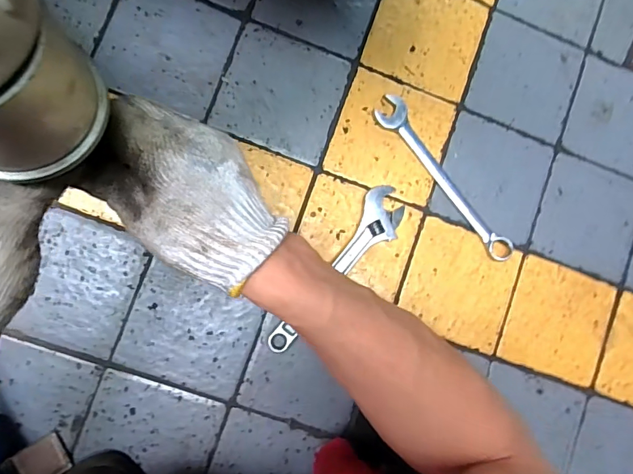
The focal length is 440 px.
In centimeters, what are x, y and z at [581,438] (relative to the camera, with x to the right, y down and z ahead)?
(35.6, 27.1, 59.5)

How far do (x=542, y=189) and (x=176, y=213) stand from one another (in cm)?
53.2

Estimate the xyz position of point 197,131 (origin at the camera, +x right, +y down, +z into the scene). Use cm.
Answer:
(-7.3, -6.4, 26.9)

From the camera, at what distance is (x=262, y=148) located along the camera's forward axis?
22.16 inches

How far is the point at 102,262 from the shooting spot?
52.7 centimetres

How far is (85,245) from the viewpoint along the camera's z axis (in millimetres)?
526

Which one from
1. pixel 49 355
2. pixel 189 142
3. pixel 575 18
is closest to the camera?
pixel 189 142

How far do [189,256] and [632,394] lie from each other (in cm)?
65.2

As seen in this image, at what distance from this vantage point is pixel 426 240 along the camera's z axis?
23.05 inches

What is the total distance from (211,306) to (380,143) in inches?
11.78

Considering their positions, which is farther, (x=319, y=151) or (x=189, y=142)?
(x=319, y=151)

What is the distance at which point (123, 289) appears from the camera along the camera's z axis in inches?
20.85

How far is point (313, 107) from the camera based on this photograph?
571 millimetres

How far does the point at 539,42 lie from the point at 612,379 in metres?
0.48

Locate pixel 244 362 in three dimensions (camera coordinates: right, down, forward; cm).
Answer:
(-8.8, 15.3, 54.1)

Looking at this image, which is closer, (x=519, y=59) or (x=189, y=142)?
(x=189, y=142)

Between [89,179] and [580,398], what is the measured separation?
64.8 centimetres

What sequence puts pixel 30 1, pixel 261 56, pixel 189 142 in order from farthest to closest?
pixel 261 56
pixel 189 142
pixel 30 1

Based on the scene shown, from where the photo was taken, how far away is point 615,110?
62.7 centimetres

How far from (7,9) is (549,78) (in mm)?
656

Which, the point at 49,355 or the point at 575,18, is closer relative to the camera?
the point at 49,355

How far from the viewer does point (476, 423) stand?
1.001 feet

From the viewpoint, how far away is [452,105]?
59.8 centimetres
